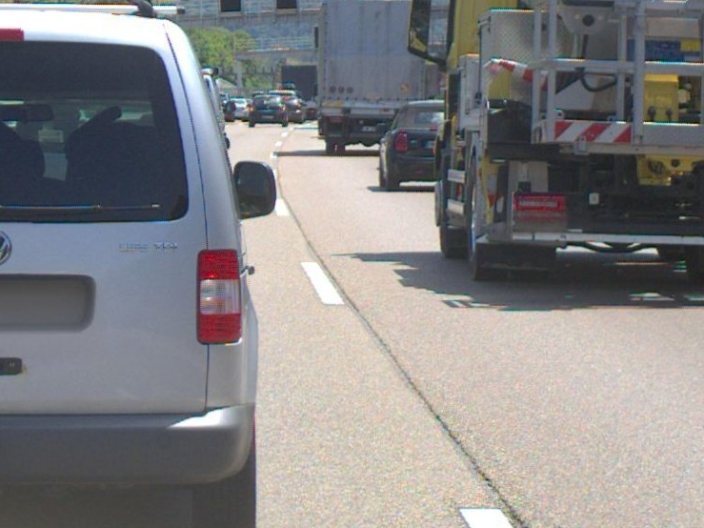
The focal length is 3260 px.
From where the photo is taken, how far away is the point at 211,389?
33.6 feet

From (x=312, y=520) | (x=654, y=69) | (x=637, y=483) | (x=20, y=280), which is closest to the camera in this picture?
(x=20, y=280)

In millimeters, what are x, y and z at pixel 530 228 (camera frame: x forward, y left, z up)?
(25915, -1409, 286)

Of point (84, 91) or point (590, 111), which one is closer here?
point (84, 91)

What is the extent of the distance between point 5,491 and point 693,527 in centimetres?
287

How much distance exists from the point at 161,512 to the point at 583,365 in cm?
819

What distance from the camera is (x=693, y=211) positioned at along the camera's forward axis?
84.9 feet

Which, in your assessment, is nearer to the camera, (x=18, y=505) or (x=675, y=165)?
(x=18, y=505)

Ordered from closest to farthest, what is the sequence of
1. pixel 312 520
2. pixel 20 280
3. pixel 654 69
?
pixel 20 280 → pixel 312 520 → pixel 654 69

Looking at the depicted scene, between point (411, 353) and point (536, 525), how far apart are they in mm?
7745

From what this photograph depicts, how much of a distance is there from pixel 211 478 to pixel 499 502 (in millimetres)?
2443

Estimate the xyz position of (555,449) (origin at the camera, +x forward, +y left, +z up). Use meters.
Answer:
(14.28, -0.88, -0.80)

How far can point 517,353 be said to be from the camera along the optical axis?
1958 centimetres

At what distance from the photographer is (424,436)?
581 inches

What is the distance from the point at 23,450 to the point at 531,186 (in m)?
16.2

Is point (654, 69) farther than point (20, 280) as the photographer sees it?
Yes

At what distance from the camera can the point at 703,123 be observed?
24.7 meters

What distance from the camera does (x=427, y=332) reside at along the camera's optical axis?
21.2 meters

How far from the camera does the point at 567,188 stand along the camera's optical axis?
2587 cm

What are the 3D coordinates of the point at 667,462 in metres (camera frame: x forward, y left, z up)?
(13.90, -1.33, -0.83)

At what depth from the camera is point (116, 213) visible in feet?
33.6

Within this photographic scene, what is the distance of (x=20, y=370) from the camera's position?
10.2 metres

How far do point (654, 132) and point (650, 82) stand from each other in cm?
269
